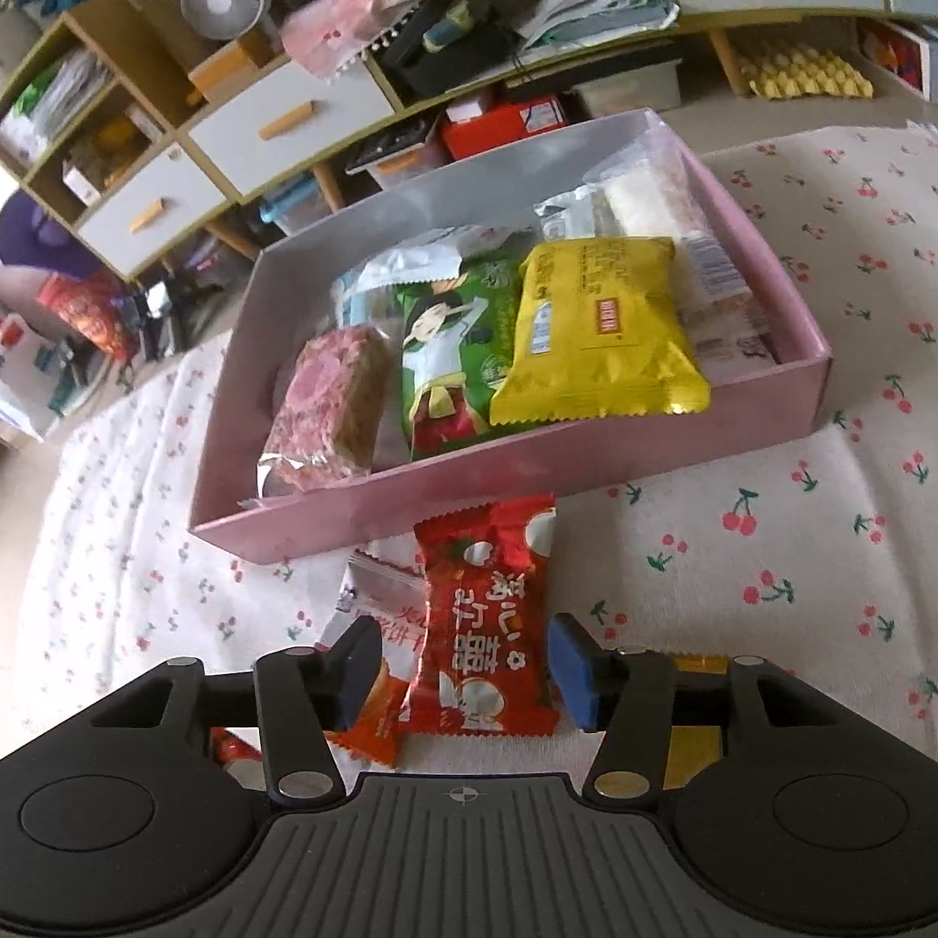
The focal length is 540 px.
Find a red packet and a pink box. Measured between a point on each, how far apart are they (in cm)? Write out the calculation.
Red packet: at (482, 679), depth ≈ 16.0 cm
Pink box: at (766, 408), depth ≈ 15.0 cm
Gap across the image ≈ 12.3 cm
Depth gap = 16.0 - 15.0 = 1.0 cm
Total distance = sqrt(gap across the image^2 + depth gap^2) = sqrt(12.3^2 + 1.0^2) = 12.3 cm
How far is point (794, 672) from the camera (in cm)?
13.5
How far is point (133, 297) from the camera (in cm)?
105.1
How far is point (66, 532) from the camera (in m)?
0.352
